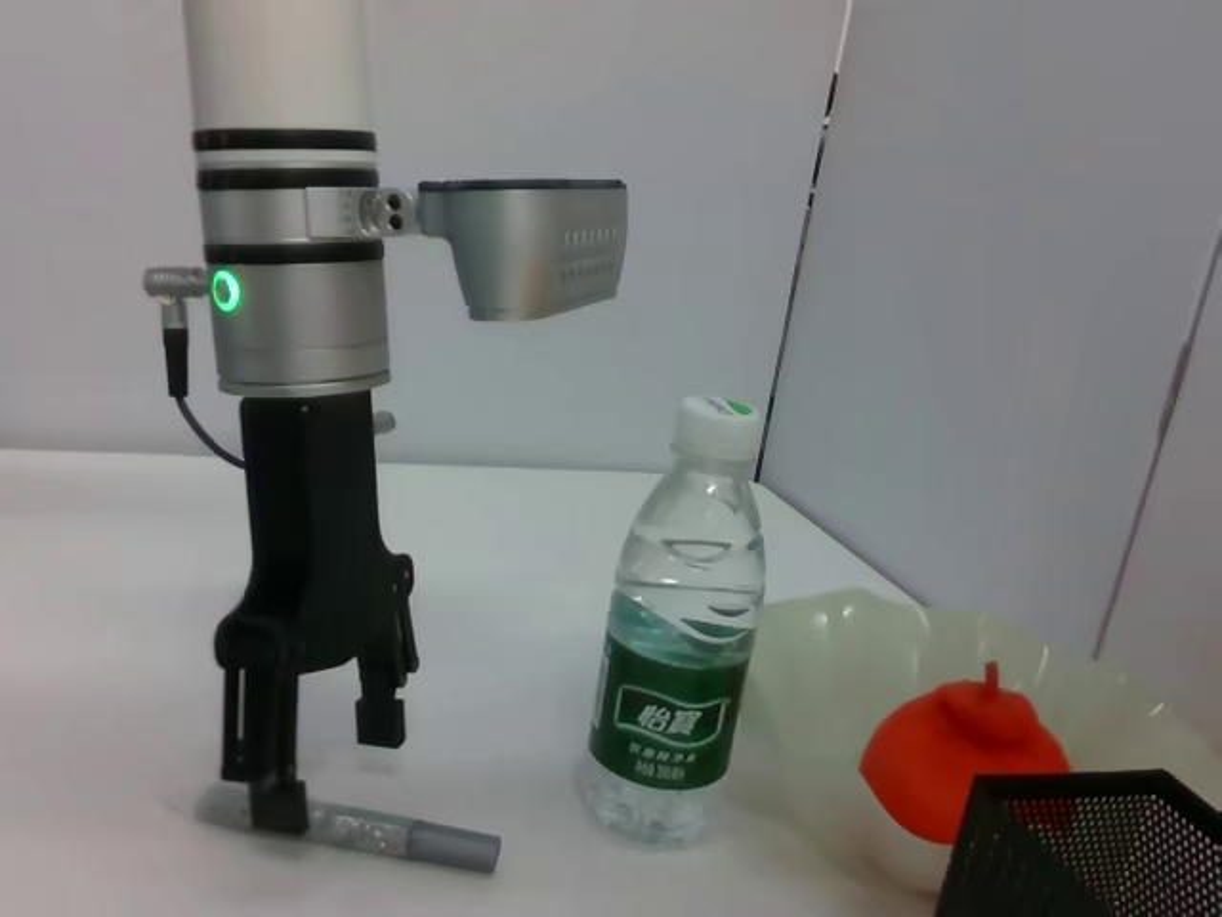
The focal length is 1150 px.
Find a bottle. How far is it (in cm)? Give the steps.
Pixel: (671, 631)
Opposite edges: (636, 840), (728, 402)
Size in the image = √((728 − 636)² + (840 − 402)²) = 448 px
Real size ≈ 17.8 cm
Distance = focal length × real size / size in the image = 1150 × 17.8 / 448 = 45.7 cm
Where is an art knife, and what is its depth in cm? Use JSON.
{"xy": [354, 826], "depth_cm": 43.0}
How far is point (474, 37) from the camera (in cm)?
80.2
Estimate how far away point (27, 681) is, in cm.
51.2
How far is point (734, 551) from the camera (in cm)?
44.0
